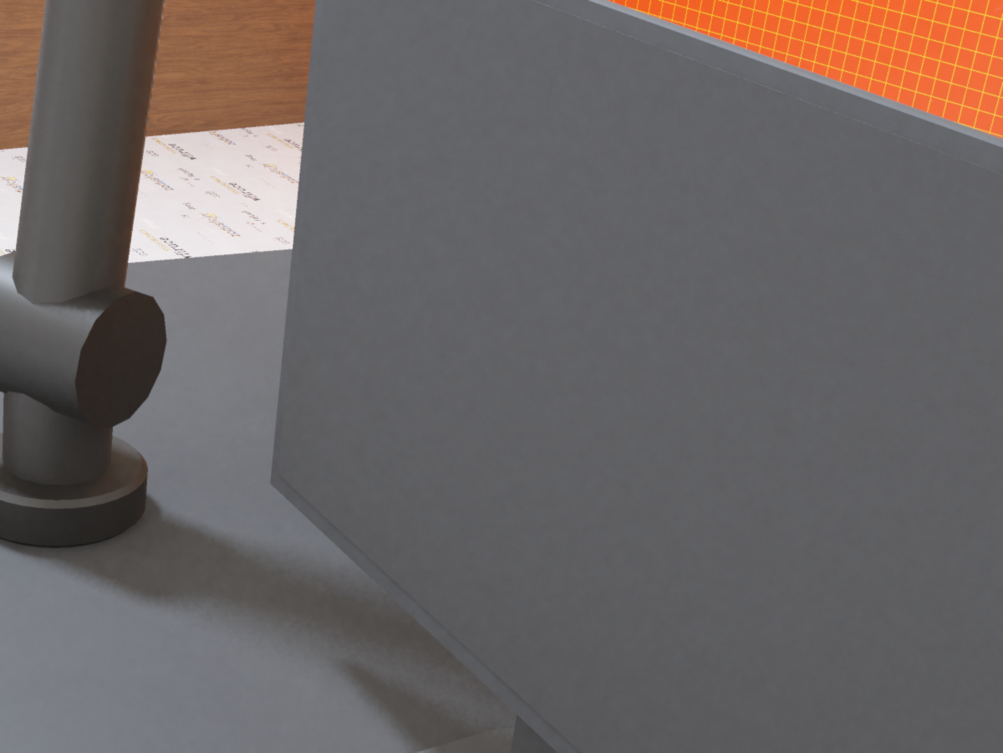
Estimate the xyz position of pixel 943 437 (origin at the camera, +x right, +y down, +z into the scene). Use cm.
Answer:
(14.9, 2.0, 54.3)

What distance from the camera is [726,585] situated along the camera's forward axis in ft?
2.098

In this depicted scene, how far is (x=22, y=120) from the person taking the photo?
14.166 ft

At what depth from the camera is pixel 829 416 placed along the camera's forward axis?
584 mm

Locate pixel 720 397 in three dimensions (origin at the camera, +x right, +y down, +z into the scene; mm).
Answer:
(86, 8, 630)

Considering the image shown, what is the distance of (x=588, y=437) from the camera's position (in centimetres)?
70.1

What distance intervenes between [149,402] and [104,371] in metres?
0.255

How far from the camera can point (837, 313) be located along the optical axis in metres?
0.575

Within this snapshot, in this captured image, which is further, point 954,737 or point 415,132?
point 415,132

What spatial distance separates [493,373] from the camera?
0.754 meters

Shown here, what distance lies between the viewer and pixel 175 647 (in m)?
0.958

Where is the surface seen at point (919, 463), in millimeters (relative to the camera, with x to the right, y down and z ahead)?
(144, 30, 552)

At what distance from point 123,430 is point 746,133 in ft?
2.406

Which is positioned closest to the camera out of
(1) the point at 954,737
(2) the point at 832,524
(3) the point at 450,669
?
(1) the point at 954,737

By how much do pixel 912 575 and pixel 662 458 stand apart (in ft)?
0.434

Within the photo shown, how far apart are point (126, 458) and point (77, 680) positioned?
0.220 metres

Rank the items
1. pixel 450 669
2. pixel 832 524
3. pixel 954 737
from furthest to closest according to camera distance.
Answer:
1. pixel 450 669
2. pixel 832 524
3. pixel 954 737

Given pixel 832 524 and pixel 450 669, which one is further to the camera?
pixel 450 669

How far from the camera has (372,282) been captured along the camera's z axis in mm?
834

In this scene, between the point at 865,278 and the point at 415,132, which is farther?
the point at 415,132

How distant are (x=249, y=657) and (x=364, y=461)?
174 mm

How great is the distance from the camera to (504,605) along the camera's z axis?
0.769 m

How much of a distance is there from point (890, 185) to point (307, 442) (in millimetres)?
449
